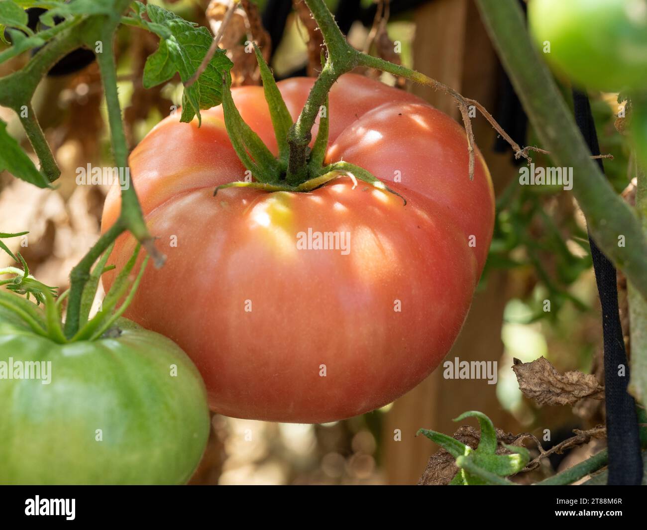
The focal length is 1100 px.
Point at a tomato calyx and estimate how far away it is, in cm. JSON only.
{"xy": [282, 125], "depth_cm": 31.6}
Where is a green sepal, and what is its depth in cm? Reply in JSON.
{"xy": [274, 106], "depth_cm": 31.1}
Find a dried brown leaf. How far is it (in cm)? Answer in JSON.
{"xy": [554, 383], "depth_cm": 29.1}
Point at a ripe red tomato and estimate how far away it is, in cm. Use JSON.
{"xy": [313, 294], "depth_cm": 28.2}
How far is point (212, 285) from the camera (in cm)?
28.6
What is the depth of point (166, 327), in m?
0.290
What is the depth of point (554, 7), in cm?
19.0
